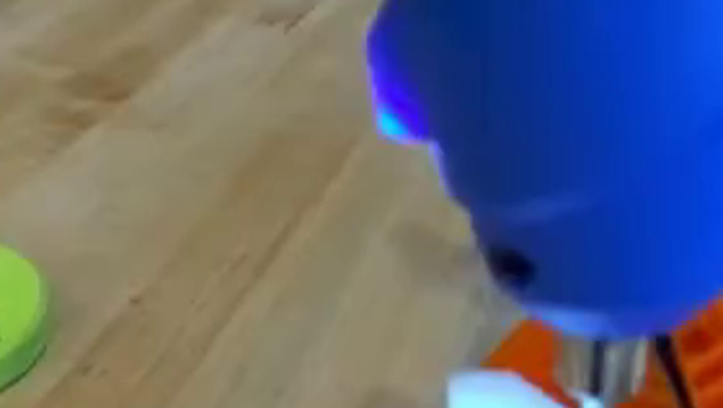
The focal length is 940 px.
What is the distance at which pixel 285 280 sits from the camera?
1.436 feet

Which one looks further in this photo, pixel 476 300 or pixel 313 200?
pixel 313 200

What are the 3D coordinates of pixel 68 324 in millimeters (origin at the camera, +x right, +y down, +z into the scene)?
(-123, 51, 400)

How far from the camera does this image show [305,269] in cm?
44.4

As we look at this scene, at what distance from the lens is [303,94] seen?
1.917ft

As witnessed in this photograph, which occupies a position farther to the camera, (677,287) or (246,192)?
(246,192)

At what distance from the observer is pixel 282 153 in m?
0.53

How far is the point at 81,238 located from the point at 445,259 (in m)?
0.17

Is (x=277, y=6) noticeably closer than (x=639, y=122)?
No

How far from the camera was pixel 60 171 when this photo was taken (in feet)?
1.61

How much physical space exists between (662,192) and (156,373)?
0.32 meters

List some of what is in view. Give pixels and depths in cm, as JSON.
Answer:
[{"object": "counter", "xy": [161, 225], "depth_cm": 46.3}]

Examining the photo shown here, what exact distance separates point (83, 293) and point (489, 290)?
185 millimetres

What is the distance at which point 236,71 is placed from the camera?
1.971 feet

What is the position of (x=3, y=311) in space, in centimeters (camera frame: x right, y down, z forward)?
(-14.0, 4.2, 37.6)

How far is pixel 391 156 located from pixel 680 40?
459 mm

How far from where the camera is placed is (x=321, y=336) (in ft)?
1.34

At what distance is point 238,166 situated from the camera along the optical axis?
512 mm
